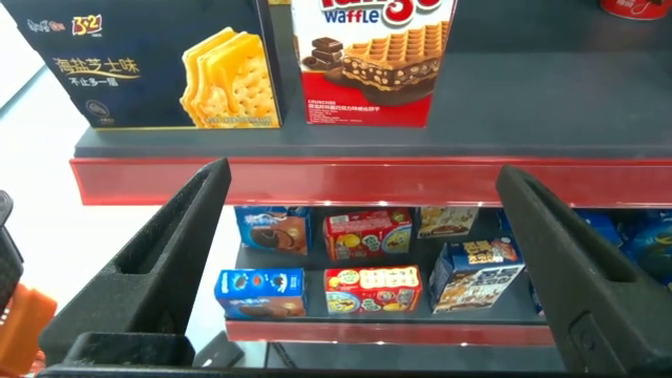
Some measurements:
If the red pack at (364, 234) were moved slightly rightward in the frame, would it get farther from the blue pack at (257, 293) in the image?
=> yes
If the blue pack at (257, 293) and the red pack at (364, 234) were packed into a tray keeping their left-to-right order from the photo, which end would the blue pack at (257, 293) go in, right or left?
=> left
